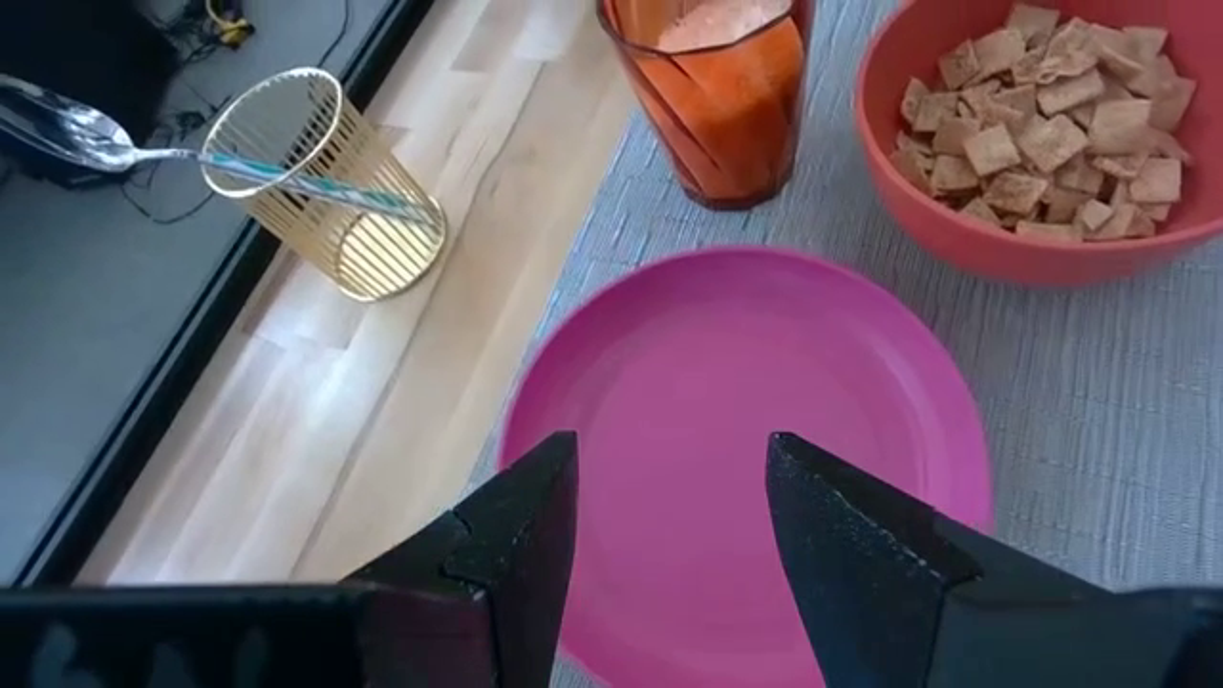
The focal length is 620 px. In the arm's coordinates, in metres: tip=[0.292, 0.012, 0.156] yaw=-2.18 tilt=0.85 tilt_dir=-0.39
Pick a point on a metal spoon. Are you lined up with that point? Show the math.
Metal spoon: at (67, 130)
Where the gripper would land, going straight down: (740, 576)
Offset right in the picture ≈ -0.261 m
Offset up in the picture ≈ 0.173 m
Picture right, in the arm's axes = (cos(yaw), sin(yaw)) = (cos(-2.18), sin(-2.18)) = (-0.572, -0.820)
Picture up, in the arm's axes = (-sin(yaw), cos(yaw)) = (0.820, -0.572)
Move = offset right * picture right + offset up * picture up = -0.261 * (-0.572, -0.820) + 0.173 * (0.820, -0.572) = (0.291, 0.115) m
New position = tip + move = (0.292, 0.012) + (0.291, 0.115) = (0.583, 0.127) m
Distance to move = sqrt(0.291^2 + 0.115^2) = 0.313 m
Lined up (within 0.02 m)? 0.313 >= 0.02, so no
